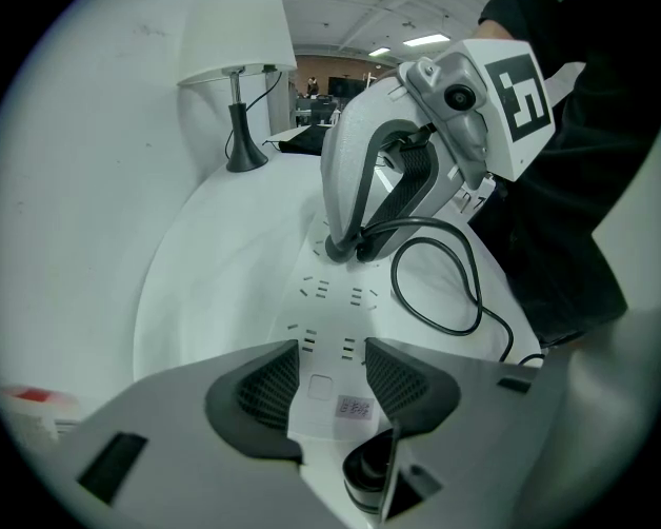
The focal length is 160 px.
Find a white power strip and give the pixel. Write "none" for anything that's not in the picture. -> (x=337, y=300)
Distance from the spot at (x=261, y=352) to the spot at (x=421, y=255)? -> It comes to 8.7 inches.
